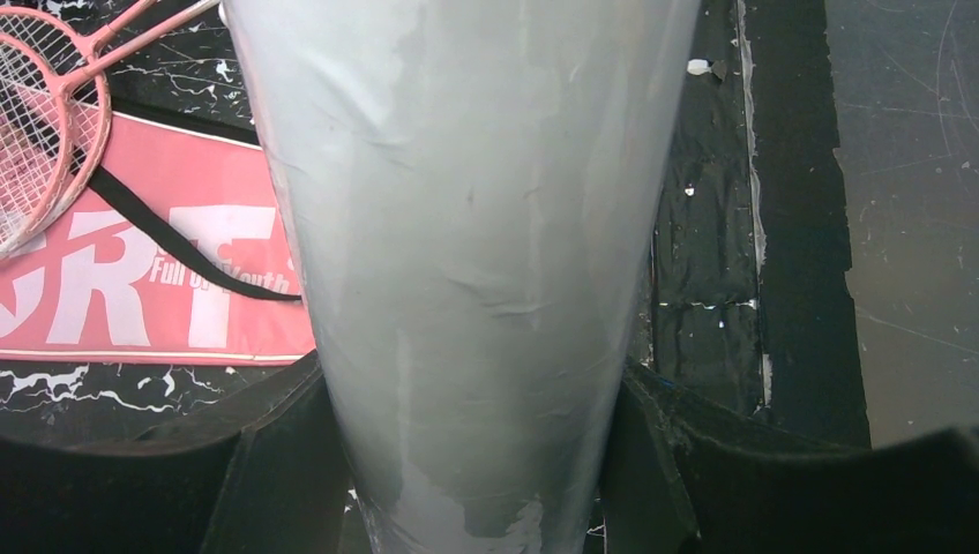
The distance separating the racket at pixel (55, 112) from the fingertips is 43.7 cm.
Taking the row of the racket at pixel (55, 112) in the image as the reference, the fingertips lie below it.
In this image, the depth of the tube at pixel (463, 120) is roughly 5.7 cm.
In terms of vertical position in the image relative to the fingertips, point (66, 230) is further up.
